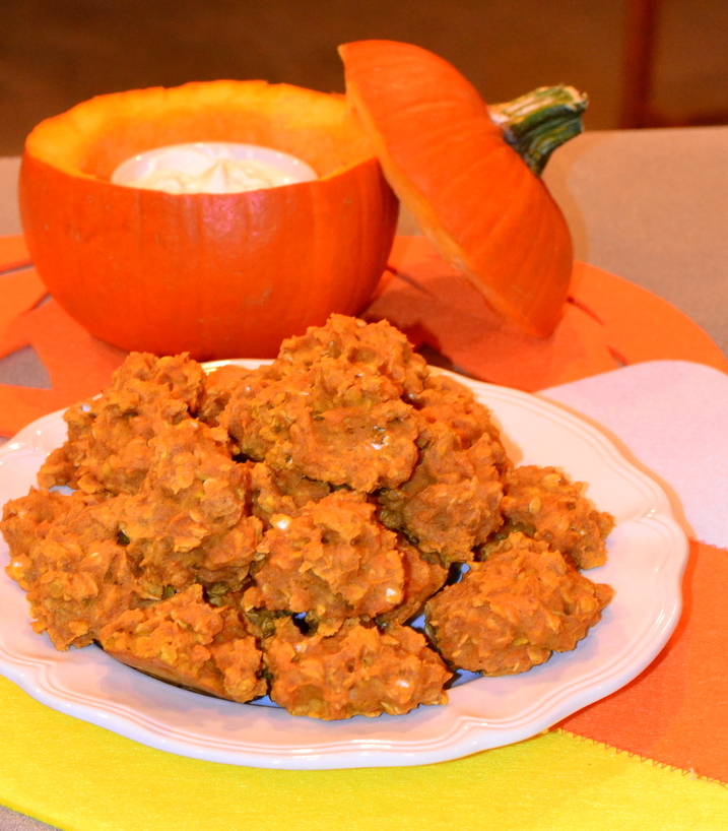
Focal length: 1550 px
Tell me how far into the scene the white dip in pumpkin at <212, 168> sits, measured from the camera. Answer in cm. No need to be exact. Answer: 70 cm.
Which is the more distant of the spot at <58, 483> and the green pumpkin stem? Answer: The green pumpkin stem.
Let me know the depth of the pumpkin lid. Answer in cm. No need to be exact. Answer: 70 cm.
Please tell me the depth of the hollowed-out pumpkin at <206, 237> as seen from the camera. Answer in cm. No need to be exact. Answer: 68 cm.
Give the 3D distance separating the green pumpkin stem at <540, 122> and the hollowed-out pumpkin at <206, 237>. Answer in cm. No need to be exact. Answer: 17 cm.
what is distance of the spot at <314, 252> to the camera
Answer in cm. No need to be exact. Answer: 70 cm.
